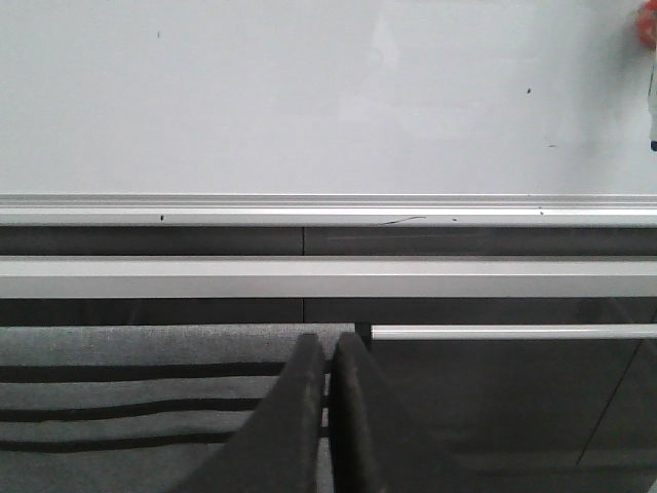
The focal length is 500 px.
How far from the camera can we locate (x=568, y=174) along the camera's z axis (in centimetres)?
28.1

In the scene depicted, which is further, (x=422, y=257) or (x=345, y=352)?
(x=422, y=257)

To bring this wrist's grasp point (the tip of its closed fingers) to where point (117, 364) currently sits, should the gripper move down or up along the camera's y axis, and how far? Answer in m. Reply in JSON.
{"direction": "down", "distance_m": 0.062}

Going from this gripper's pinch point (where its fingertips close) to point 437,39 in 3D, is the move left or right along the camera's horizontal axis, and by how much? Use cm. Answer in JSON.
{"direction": "right", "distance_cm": 5.1}

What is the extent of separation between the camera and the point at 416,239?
0.31 m

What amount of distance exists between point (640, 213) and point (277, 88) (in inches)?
8.49

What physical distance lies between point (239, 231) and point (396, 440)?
0.23 metres

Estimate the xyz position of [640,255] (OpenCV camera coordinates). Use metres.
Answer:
(0.197, 0.018, 0.323)

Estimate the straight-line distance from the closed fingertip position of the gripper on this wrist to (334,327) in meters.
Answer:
0.23

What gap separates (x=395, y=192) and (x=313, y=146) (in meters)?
0.05

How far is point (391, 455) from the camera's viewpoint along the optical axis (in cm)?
6.9

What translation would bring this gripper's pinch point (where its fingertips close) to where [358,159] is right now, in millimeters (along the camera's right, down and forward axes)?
(16, -69, 156)

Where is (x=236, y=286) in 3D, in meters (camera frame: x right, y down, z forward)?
(-0.058, 0.038, 0.318)

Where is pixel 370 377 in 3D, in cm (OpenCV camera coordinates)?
(0.7, 2.7, 9.1)

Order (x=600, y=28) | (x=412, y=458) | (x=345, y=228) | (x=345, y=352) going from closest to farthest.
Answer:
1. (x=412, y=458)
2. (x=345, y=352)
3. (x=600, y=28)
4. (x=345, y=228)

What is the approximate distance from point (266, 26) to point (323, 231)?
0.389 ft

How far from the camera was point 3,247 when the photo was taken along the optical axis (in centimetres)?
30.5

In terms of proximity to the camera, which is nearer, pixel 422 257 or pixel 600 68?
pixel 600 68

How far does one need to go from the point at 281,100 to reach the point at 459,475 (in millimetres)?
213

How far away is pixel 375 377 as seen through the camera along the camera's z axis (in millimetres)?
91

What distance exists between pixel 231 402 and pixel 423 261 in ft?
0.59

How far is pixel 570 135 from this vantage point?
0.878ft

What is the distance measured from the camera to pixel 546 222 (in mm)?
293

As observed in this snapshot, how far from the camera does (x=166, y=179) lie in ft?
0.91

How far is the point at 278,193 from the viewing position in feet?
0.93

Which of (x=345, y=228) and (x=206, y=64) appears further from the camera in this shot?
(x=345, y=228)

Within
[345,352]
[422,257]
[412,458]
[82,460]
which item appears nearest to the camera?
[412,458]
